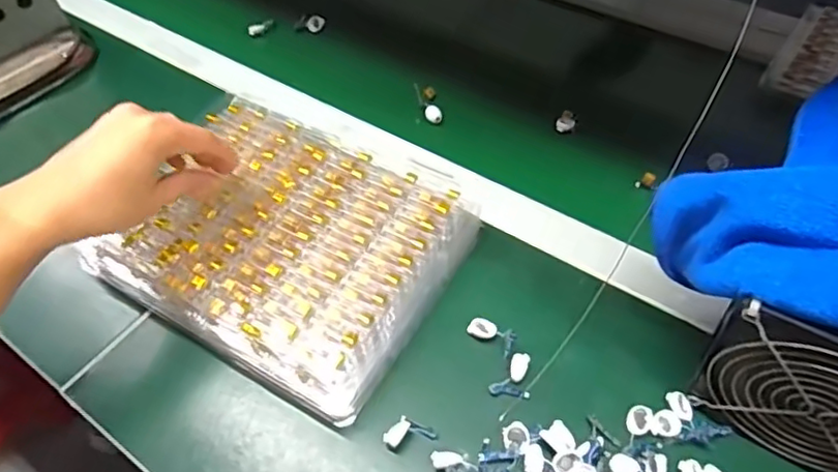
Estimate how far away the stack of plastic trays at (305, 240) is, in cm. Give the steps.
Opposite edges: (84, 240), (359, 413)
Physical size ≈ 25.5 cm
Apparent size = √((359 - 84)² + (413 - 240)²) = 325 px
Focal length ≈ 620 px
Depth = focal length · physical size / apparent size = 620 · 25.5 / 325 = 48.6 cm
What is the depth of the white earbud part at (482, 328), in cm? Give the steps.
Opposite edges: (466, 330), (498, 330)
Physical size ≈ 2.3 cm
Apparent size = 498 - 466 = 32 px
Depth = focal length · physical size / apparent size = 620 · 2.3 / 32 = 44.6 cm
